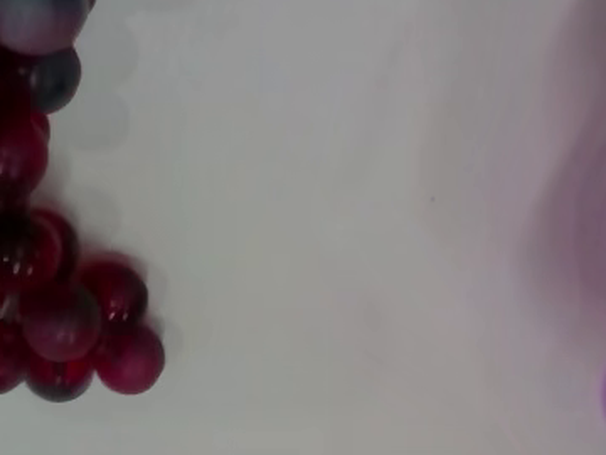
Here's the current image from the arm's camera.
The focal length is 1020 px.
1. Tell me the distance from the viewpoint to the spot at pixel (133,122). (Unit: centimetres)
29
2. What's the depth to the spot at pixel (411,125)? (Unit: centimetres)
30
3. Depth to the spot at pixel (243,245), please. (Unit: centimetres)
31
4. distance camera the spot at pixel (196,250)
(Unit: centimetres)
31
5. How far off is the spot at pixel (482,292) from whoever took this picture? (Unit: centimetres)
32
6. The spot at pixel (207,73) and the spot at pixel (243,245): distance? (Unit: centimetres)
6
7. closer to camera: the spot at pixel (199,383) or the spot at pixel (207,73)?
spot at pixel (207,73)
